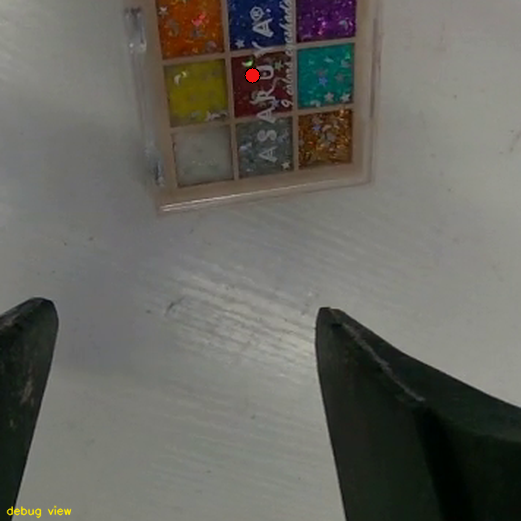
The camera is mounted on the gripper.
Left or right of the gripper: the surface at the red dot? Right
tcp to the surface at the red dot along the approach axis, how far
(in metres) ~0.063 m
